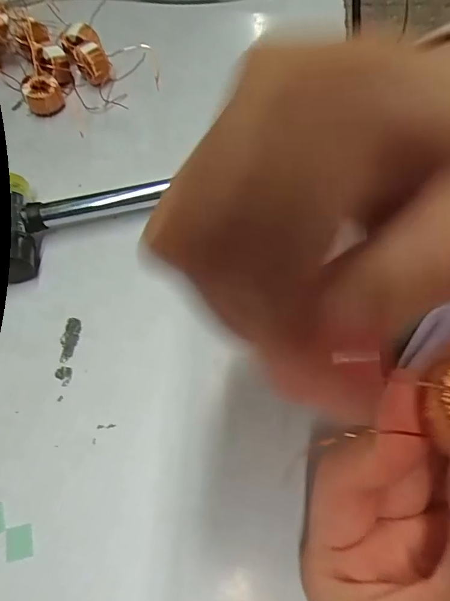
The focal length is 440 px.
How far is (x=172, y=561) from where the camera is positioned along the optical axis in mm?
170

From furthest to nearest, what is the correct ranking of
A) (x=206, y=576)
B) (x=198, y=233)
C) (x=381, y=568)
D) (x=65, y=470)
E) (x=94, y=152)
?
(x=94, y=152) > (x=65, y=470) > (x=206, y=576) > (x=381, y=568) > (x=198, y=233)

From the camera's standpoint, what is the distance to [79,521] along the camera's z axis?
0.584 ft

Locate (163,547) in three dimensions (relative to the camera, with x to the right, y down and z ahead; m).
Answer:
(-0.024, 0.096, 0.173)

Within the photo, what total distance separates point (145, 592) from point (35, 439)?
77 mm

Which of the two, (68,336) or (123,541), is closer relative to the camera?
(123,541)

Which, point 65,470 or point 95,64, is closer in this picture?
point 65,470

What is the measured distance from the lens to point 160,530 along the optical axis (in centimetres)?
17.6

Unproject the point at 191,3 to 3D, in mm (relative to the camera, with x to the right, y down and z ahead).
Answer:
(-26, -230, 344)

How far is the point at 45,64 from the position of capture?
0.291 metres

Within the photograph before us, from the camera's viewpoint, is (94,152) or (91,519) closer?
(91,519)

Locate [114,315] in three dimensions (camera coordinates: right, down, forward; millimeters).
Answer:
(-55, 8, 220)

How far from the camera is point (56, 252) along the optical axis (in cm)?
23.9

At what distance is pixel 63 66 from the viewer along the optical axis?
0.972 feet

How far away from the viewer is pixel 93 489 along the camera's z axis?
0.184m

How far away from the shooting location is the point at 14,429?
197mm

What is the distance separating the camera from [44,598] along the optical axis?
0.166 metres

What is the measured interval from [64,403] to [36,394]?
14mm

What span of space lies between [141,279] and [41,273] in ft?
0.187

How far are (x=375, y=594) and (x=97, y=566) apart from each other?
0.103 metres

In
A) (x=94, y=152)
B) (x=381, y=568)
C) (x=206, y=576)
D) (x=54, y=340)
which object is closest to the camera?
(x=381, y=568)

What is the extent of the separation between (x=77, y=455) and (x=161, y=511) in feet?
0.144

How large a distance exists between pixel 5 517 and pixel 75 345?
7.7 centimetres
